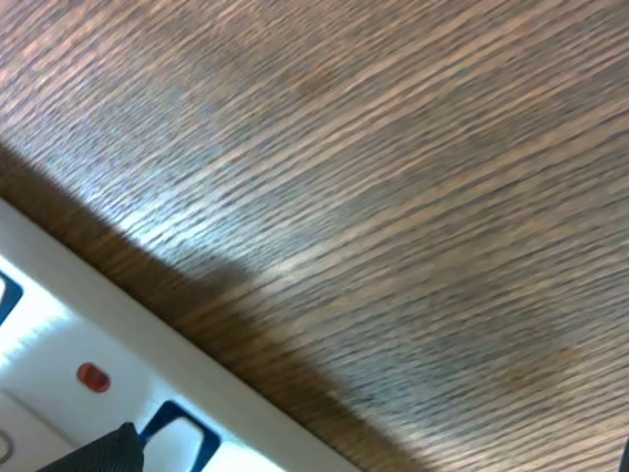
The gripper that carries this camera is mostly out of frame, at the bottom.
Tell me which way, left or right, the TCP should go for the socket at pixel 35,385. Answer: left
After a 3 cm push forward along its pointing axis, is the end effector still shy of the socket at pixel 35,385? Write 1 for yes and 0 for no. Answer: 0
